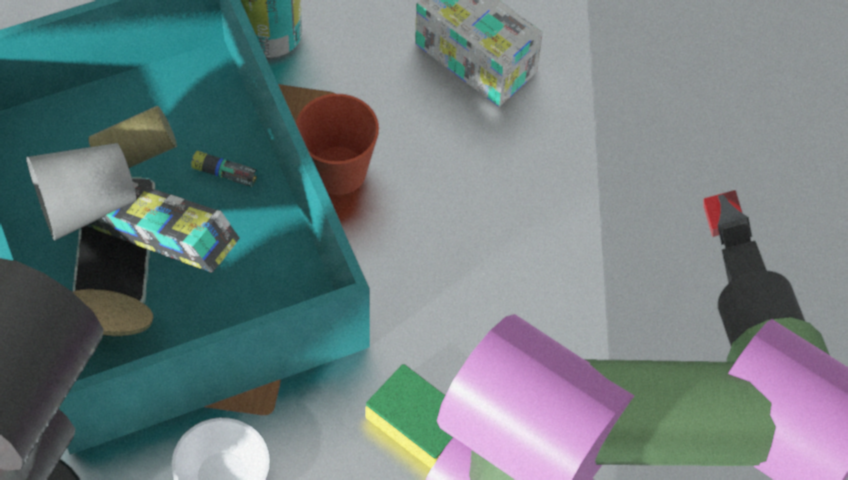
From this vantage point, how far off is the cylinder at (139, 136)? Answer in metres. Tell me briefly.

Roughly 1.8 m.

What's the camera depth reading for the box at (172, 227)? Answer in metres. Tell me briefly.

1.7 m or so.

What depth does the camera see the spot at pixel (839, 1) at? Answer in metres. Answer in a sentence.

It's about 3.1 m away.

